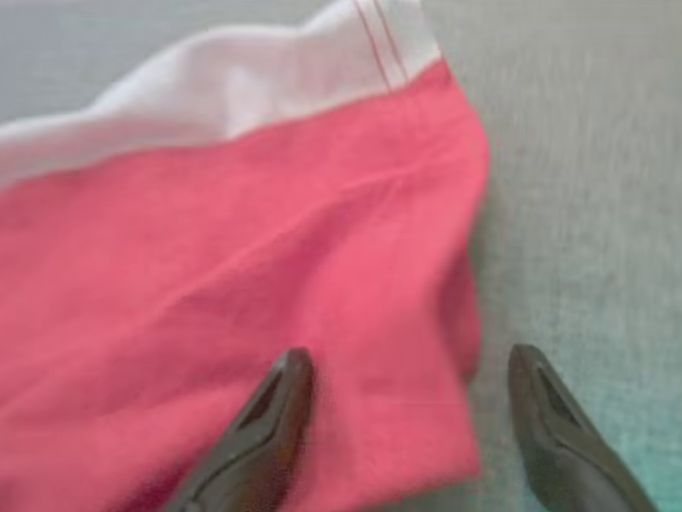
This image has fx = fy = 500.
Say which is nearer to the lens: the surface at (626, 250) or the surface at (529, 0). From the camera's viewpoint, the closer of the surface at (626, 250) and the surface at (529, 0) is the surface at (626, 250).
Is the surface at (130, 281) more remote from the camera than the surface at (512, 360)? yes
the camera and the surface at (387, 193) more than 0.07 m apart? yes
